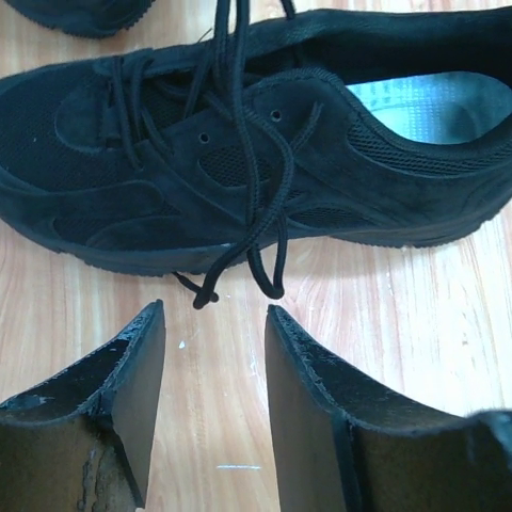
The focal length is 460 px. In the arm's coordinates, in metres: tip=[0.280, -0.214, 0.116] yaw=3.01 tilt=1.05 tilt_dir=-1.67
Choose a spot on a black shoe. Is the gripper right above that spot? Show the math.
Black shoe: pixel (156, 173)
Going straight down, the gripper lands at: (224, 322)
Gap right in the picture ≈ -0.027 m
Gap up in the picture ≈ 0.060 m
Picture right, in the arm's axes = (cos(yaw), sin(yaw)) = (cos(3.01), sin(3.01)) = (-0.991, 0.131)
Picture up, in the arm's axes = (-sin(yaw), cos(yaw)) = (-0.131, -0.991)
Move = gap right × picture right + gap up × picture up = -0.027 × (-0.991, 0.131) + 0.060 × (-0.131, -0.991) = (0.019, -0.063) m
Target = tip + move = (0.280, -0.214) + (0.019, -0.063) = (0.299, -0.277) m
Distance to move = √(0.019² + (-0.063)²) = 0.066 m
Lined up (within 0.02 m)? 0.066 ≥ 0.02, so no
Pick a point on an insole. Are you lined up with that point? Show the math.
Insole: pixel (445, 107)
Going straight down, the gripper lands at: (224, 322)
Gap right in the picture ≈ 0.106 m
Gap up in the picture ≈ 0.102 m
Picture right, in the arm's axes = (cos(yaw), sin(yaw)) = (cos(3.01), sin(3.01)) = (-0.991, 0.131)
Picture up, in the arm's axes = (-sin(yaw), cos(yaw)) = (-0.131, -0.991)
Move = gap right × picture right + gap up × picture up = 0.106 × (-0.991, 0.131) + 0.102 × (-0.131, -0.991) = (-0.118, -0.087) m
Target = tip + move = (0.280, -0.214) + (-0.118, -0.087) = (0.162, -0.301) m
Distance to move = √((-0.118)² + (-0.087)²) = 0.147 m
Lined up (within 0.02 m)? 0.147 ≥ 0.02, so no
